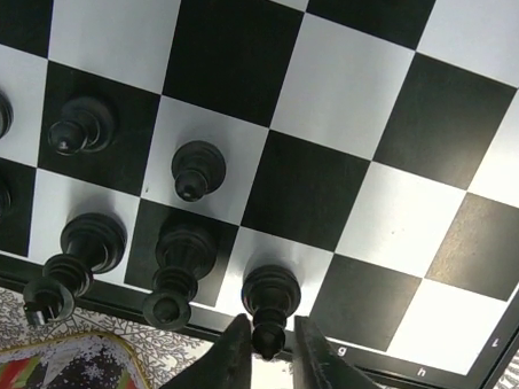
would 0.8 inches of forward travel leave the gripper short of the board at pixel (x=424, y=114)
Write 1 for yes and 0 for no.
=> 1
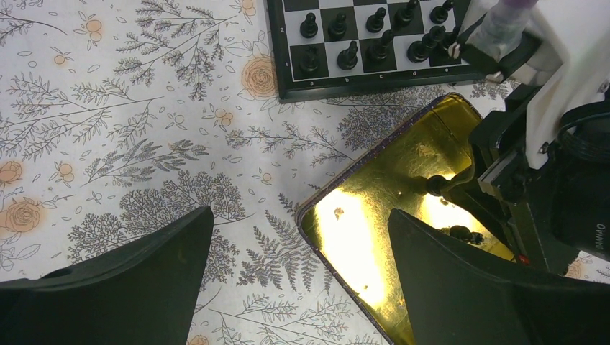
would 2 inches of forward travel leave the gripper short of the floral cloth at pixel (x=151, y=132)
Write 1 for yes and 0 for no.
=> 1
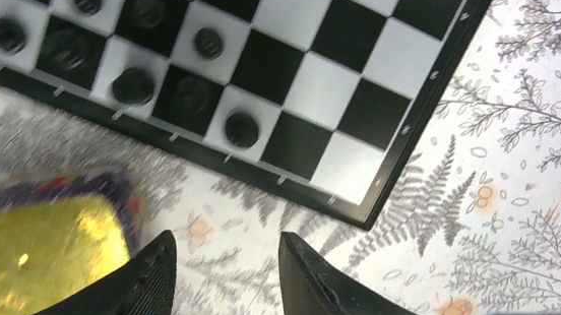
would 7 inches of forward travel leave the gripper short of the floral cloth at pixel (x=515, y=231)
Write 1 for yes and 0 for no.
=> 0
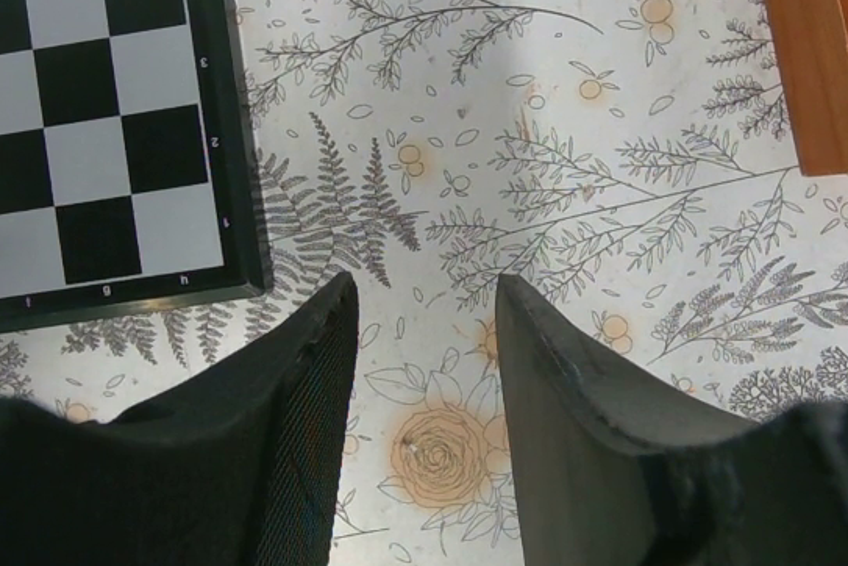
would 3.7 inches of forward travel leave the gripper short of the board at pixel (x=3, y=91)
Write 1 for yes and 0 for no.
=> 1
